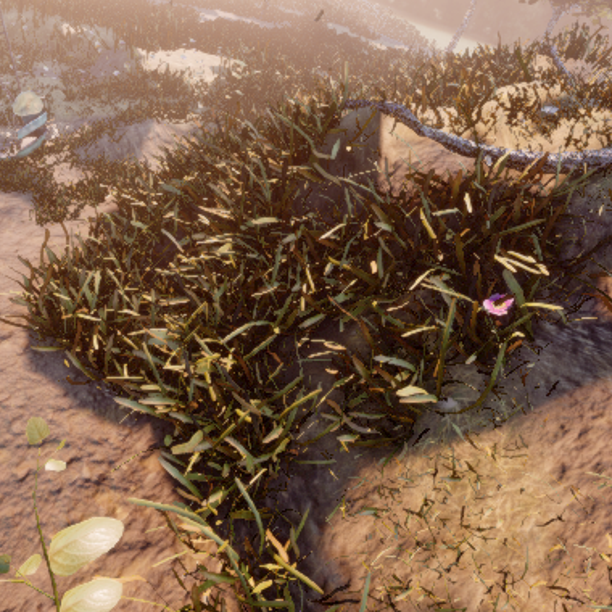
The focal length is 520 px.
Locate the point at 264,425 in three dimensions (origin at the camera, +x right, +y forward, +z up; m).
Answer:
(-0.56, 6.74, -1.49)

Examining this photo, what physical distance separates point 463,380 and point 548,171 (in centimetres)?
352

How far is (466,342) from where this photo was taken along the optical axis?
6.44m

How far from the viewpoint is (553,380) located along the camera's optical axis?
19.0ft

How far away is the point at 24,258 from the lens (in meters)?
9.17

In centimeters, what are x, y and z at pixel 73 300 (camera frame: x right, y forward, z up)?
(-386, 812, 10)

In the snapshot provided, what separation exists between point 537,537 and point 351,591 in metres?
1.81

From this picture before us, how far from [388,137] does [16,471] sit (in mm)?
6795

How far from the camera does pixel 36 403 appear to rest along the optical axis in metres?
6.85

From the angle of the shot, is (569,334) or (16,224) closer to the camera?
(569,334)

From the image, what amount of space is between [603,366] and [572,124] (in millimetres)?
4880

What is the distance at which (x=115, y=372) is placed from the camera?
24.4ft

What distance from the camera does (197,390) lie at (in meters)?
6.57

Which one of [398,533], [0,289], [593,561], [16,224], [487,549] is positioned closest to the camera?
[593,561]

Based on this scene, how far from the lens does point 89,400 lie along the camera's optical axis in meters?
7.19

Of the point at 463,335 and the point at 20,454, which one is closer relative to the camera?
the point at 463,335

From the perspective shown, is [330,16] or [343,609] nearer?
[343,609]

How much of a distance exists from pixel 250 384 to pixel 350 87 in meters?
17.5

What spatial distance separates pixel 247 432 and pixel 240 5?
38.9 meters

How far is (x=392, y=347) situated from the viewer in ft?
19.8

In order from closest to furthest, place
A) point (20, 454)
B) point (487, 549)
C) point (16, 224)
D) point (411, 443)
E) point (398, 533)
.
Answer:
point (487, 549) → point (398, 533) → point (411, 443) → point (20, 454) → point (16, 224)

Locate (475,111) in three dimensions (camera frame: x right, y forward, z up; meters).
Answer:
(2.93, 9.19, 3.44)

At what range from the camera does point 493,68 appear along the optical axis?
14951 mm
